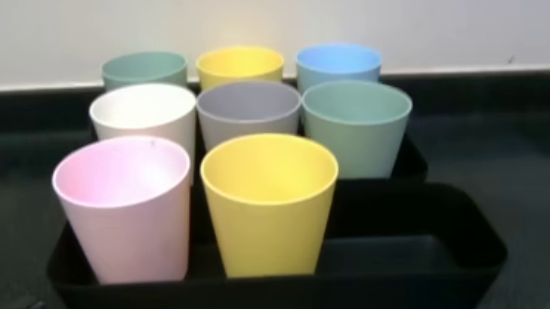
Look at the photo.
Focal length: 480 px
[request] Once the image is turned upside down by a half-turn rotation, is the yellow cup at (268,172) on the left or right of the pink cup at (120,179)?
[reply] Left
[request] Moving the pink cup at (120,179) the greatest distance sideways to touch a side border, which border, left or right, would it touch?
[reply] Right
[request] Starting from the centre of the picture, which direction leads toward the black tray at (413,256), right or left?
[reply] Right
